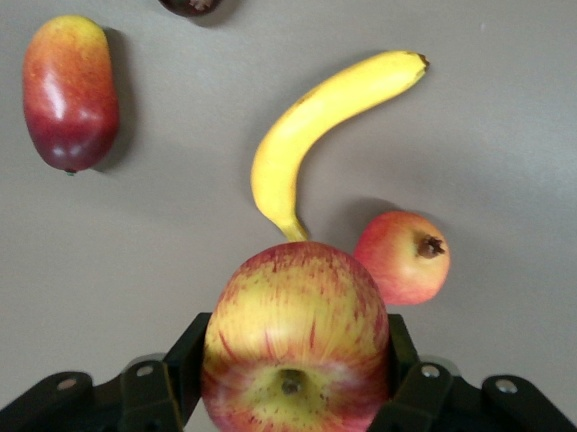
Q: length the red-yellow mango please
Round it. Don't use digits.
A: Twelve centimetres.
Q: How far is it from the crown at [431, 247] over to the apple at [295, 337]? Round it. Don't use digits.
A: Nineteen centimetres.
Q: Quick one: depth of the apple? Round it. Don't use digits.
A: Twelve centimetres.
